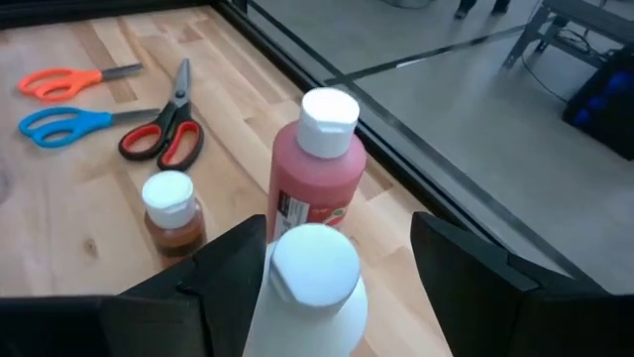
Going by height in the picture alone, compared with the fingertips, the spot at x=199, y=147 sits higher.
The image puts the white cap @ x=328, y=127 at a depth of 0.14 m.
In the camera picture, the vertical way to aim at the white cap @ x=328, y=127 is up.
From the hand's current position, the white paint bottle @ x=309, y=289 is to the left.
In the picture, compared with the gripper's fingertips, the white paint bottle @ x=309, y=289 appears lower.
